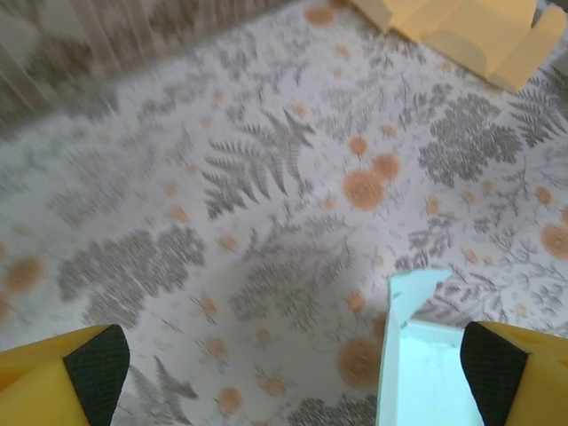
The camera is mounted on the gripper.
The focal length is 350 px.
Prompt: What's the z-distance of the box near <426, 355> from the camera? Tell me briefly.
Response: About 12.3 inches from the camera.

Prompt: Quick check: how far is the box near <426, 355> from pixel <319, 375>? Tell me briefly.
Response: 3.9 inches or so.

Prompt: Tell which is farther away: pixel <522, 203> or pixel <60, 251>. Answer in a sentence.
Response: Pixel <522, 203> is further.

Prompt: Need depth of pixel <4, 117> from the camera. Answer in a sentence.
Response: Its depth is about 14.7 inches.

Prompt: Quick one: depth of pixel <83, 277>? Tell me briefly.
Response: 12.2 inches, roughly.

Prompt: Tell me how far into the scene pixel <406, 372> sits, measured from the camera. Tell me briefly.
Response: Roughly 12.0 inches.

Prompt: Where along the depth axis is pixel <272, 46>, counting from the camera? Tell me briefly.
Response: Close to 17.4 inches.

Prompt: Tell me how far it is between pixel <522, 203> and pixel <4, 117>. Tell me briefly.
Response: approx 22.9 inches

